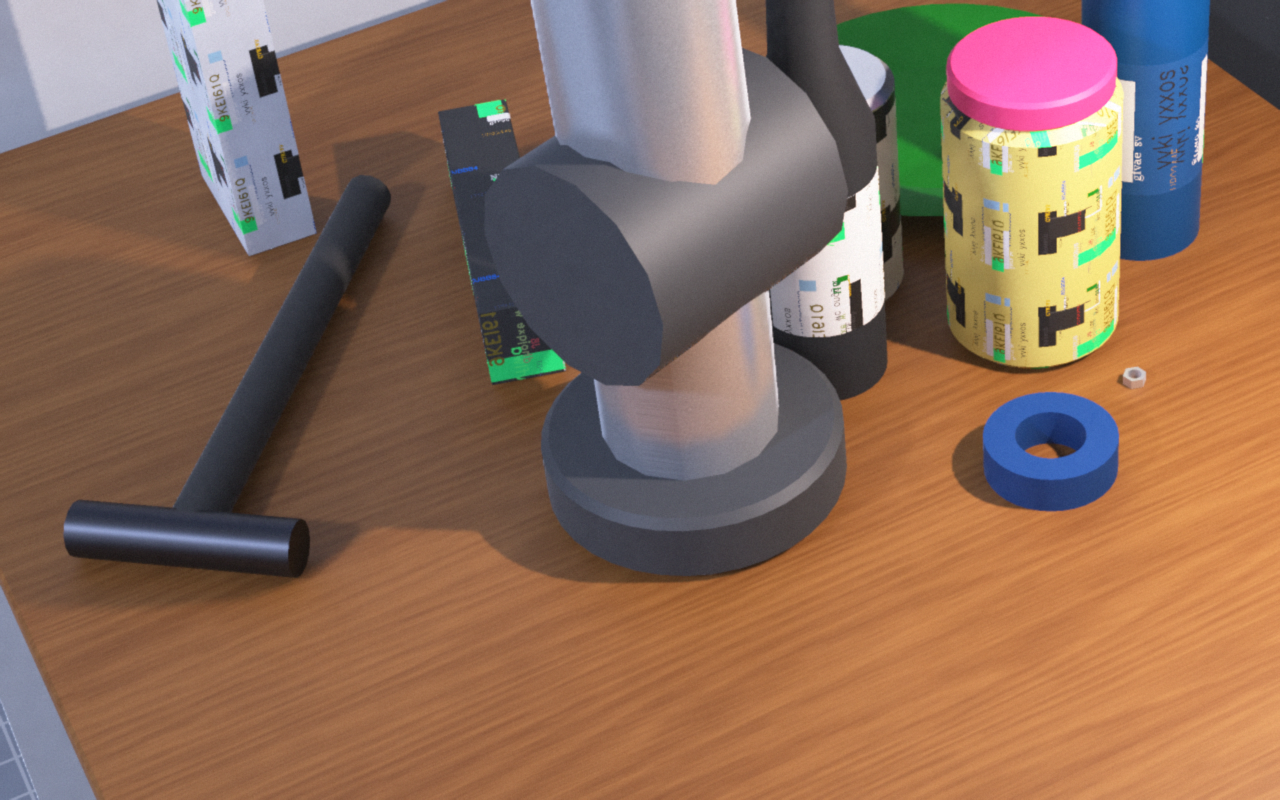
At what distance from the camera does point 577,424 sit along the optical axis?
1.153 meters

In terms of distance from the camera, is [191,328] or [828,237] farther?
[191,328]

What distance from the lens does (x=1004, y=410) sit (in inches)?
45.45

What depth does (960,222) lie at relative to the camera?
3.829 feet

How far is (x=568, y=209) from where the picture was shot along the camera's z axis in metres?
1.018

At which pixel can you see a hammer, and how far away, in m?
(243,431), 1.193 m

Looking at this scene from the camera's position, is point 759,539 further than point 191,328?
No

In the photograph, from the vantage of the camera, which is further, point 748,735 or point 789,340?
point 789,340

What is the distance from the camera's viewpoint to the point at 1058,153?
1.119m

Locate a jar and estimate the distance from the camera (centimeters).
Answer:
(1032,191), 113.2 centimeters

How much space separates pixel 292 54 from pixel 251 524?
447 millimetres

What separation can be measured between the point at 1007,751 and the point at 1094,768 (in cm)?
3.6

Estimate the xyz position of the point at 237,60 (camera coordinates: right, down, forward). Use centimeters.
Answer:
(-20.3, -17.2, 127.3)

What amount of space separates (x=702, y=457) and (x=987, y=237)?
17.3 cm

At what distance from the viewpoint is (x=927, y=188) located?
4.327 feet

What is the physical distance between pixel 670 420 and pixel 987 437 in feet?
0.498

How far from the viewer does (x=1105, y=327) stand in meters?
1.200

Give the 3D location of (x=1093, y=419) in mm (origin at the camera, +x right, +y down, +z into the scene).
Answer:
(206, 9, 1143)

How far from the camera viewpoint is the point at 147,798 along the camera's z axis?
3.447 feet
